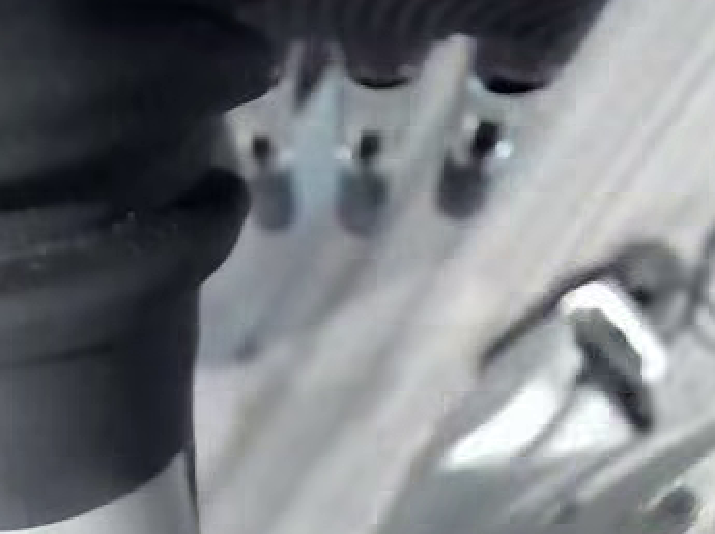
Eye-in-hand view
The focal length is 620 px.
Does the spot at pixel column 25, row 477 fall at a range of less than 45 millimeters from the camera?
no
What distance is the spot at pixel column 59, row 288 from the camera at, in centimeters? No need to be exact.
I'd estimate 6 centimeters.
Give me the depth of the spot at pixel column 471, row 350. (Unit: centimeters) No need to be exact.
Approximately 61 centimeters.
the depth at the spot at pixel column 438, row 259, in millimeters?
I'd say 628 millimeters.
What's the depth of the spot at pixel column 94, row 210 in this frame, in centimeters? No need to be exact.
About 6 centimeters.
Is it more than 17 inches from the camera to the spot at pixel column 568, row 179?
yes
